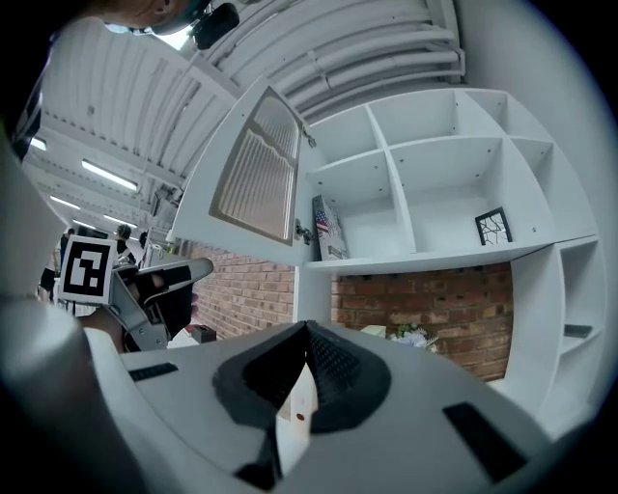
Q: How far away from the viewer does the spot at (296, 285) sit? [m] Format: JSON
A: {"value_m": 0.386}
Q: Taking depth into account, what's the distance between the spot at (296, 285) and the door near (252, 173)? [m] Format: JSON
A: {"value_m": 0.296}
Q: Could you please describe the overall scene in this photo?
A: A wide-angle view past a gripper shows a white shelving unit with an open door that has a ribbed, see-through panel. A box-like item and a small black-framed object sit on the shelves, and a brick-patterned wall is visible below. Overhead there is a white ceiling with pipes and strip lights, and another gripper-like device with a square marker is on the left.
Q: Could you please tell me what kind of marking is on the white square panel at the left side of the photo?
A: A black-and-white fiducial marker pattern
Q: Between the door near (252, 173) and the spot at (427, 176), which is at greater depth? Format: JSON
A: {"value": "spot at (427, 176)"}
